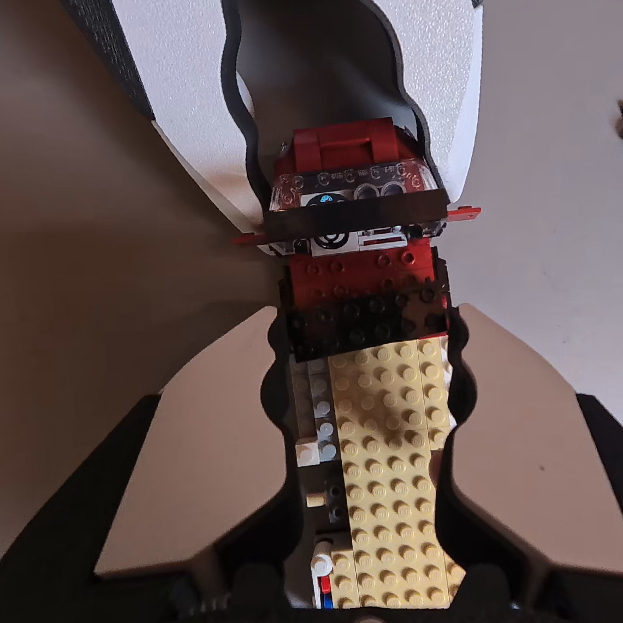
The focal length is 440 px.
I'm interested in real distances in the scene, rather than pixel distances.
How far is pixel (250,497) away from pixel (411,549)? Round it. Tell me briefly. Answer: Pixel (250,497) and pixel (411,549) sit about 10 cm from each other.
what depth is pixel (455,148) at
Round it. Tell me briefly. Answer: From the lens, pixel (455,148) is about 13 cm away.
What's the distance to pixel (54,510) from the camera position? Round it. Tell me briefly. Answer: In camera coordinates, pixel (54,510) has a depth of 7 cm.
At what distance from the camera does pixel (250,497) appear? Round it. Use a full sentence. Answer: From where the picture was taken, pixel (250,497) is about 7 cm away.
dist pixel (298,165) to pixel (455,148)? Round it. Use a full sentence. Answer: The vector from pixel (298,165) to pixel (455,148) has a length of 5 cm.
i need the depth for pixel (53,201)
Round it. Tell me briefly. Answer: The distance from the camera to pixel (53,201) is 19 cm.
